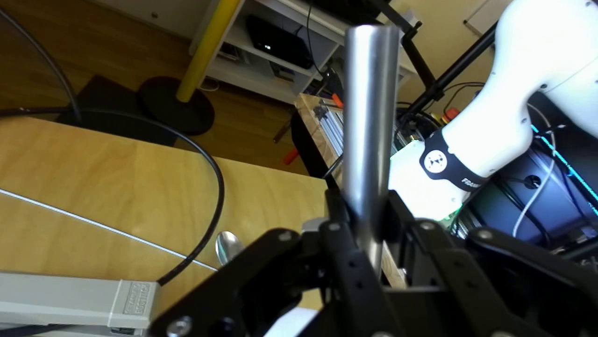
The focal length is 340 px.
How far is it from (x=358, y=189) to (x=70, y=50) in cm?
167.2

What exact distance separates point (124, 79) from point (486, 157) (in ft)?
4.787

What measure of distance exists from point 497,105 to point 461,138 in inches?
2.66

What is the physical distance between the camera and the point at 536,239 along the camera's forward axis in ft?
2.217

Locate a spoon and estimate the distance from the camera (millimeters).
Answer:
(228,247), 391 millimeters

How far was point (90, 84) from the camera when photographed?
53.67 inches

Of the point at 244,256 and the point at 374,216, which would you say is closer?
the point at 244,256

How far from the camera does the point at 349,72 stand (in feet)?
0.434

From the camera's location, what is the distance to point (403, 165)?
0.601 m

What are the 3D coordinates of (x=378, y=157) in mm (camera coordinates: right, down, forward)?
(32, -6, 141)

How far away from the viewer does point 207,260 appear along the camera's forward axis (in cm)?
39.1

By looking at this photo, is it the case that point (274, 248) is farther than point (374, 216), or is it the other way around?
point (374, 216)

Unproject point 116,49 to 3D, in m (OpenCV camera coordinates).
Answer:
(-0.837, -0.548, 1.552)

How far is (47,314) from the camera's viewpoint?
0.248 m

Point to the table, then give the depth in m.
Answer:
[261, 191], 0.505 m

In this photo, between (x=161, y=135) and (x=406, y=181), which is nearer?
(x=406, y=181)

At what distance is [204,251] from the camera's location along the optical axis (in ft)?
1.299

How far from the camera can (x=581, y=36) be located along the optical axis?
1.406 ft

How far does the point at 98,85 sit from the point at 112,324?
54.67 inches

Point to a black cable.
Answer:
[221, 188]
